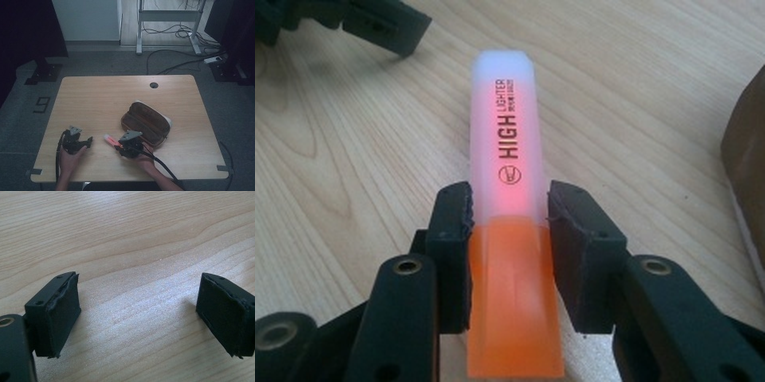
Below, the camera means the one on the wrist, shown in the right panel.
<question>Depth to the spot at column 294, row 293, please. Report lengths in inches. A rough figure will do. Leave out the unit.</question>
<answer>5</answer>
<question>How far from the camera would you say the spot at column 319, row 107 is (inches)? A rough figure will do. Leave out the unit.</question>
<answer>7</answer>
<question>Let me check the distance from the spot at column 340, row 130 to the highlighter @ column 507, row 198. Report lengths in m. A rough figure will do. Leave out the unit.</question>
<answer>0.11</answer>
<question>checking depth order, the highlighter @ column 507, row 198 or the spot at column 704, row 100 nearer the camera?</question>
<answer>highlighter @ column 507, row 198</answer>
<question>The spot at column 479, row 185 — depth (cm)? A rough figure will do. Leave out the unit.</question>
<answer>9</answer>
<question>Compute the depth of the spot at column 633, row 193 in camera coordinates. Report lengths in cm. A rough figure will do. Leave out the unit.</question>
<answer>14</answer>
